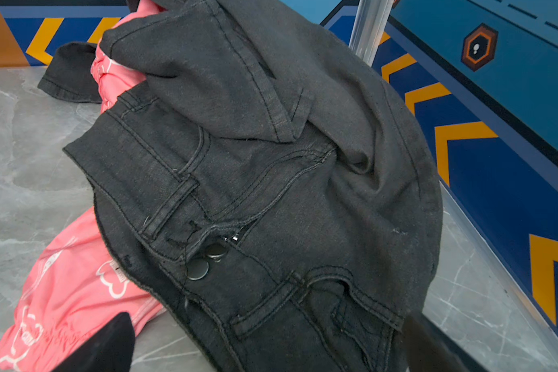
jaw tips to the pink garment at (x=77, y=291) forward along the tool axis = 3 inches
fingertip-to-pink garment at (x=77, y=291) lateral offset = 5 inches left
